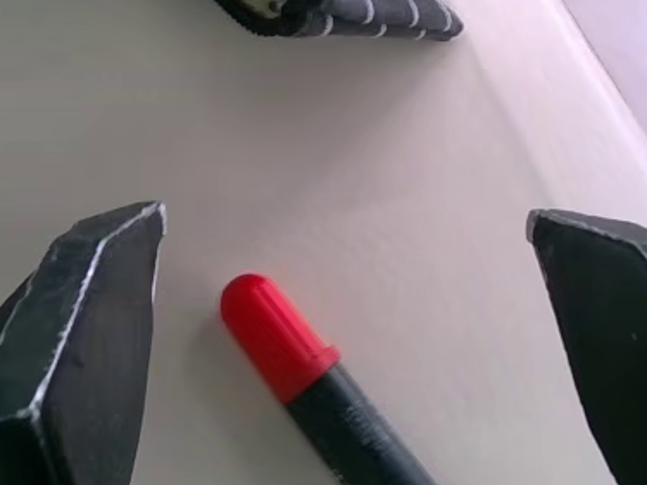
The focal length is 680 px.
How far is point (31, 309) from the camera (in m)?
0.067
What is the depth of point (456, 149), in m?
0.223
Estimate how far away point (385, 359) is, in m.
0.182
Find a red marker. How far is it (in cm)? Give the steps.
Location: (358, 444)
Edge pixels: (315, 446), (370, 405)
Size in pixels = √((370 - 315)² + (446 - 405)²) = 69 px
Real size ≈ 1.7 cm
Depth = focal length × real size / size in pixels = 680 × 1.7 / 69 = 16.8 cm
